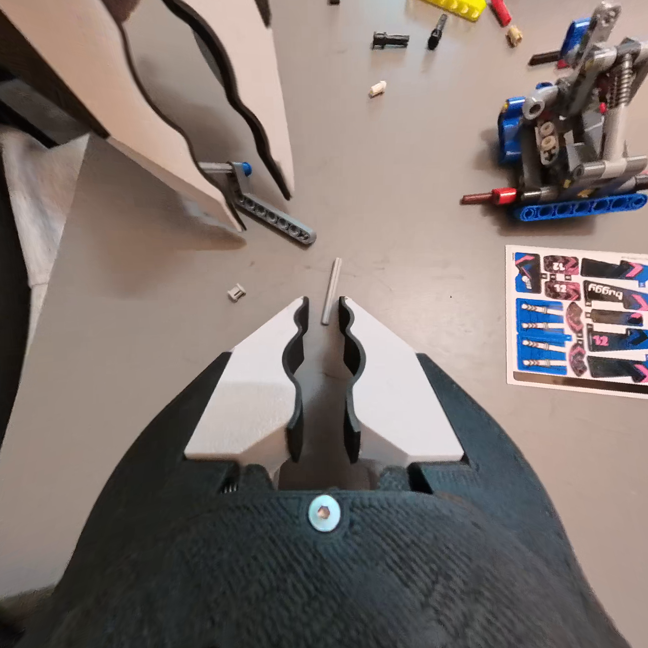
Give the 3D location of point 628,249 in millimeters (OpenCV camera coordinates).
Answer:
(172, -42, 154)

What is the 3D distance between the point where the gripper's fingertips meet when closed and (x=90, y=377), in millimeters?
141

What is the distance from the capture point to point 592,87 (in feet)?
0.413

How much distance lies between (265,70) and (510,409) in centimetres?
19.3

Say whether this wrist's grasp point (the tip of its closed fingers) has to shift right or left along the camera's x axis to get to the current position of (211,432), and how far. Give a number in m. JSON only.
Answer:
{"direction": "left", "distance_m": 0.028}

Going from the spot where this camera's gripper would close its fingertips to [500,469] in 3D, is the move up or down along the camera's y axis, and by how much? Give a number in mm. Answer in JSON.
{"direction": "down", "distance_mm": 47}

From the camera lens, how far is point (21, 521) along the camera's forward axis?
0.141 meters

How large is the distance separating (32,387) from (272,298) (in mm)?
145

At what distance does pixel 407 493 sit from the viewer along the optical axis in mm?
53

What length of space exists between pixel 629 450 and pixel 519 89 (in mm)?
220

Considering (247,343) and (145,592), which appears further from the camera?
(247,343)

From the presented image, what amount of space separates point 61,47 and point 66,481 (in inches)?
7.38

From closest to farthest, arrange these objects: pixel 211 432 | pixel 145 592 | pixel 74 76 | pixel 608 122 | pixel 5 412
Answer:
pixel 145 592, pixel 211 432, pixel 74 76, pixel 608 122, pixel 5 412

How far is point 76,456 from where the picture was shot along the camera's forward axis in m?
0.147

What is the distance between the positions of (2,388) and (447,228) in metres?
0.298

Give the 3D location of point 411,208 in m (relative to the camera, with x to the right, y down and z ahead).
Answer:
(0.053, -0.070, 0.166)

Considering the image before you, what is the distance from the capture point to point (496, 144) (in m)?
0.171

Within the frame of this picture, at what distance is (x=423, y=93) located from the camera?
0.180 m

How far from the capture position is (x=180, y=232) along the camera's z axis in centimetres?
17.0

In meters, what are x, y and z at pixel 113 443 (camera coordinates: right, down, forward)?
(-0.114, 0.065, 0.147)

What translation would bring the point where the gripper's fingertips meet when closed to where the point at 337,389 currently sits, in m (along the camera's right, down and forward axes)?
(0.007, 0.050, -0.005)

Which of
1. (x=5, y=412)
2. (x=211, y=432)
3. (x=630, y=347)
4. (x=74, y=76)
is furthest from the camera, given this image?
(x=5, y=412)

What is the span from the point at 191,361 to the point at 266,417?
0.102m

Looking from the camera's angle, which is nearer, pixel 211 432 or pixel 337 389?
pixel 211 432

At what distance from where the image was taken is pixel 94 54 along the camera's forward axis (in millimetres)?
87

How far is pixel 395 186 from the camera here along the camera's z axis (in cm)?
16.9
